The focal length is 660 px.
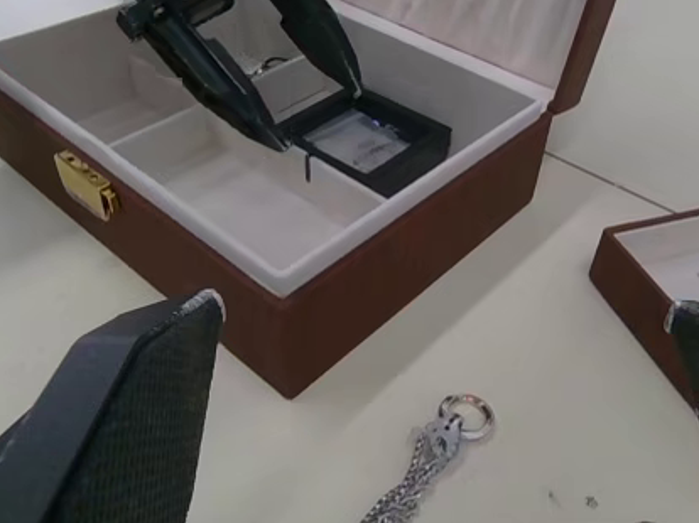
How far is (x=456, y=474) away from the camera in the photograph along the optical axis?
0.224 metres

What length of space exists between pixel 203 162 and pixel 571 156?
0.201m

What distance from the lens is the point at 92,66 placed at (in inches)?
14.10

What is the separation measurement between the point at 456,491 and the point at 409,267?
0.089m

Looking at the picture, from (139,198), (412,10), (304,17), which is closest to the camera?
(139,198)

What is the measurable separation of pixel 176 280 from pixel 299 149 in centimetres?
8.8

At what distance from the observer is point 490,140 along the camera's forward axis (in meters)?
0.273

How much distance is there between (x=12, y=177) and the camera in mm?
342

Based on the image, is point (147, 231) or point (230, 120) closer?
point (147, 231)

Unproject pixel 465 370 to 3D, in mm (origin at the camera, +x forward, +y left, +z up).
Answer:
(257, -46, -43)

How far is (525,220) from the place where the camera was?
0.324m

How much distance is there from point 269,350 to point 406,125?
16.3 centimetres

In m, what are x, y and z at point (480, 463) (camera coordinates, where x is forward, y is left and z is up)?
(0.227, -0.046, -0.071)

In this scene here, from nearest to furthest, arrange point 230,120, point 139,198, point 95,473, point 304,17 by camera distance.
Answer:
point 95,473 → point 139,198 → point 230,120 → point 304,17

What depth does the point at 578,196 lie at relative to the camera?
340 mm

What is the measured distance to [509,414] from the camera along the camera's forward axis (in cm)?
24.2

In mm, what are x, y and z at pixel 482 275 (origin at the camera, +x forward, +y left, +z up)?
(295, -60, -7)

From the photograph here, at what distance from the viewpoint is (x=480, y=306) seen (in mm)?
282

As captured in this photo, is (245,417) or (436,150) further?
(436,150)

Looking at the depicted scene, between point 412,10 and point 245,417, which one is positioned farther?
point 412,10

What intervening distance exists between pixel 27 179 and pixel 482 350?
238mm

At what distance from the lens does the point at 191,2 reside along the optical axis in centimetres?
28.9

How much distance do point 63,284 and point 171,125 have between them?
92 mm
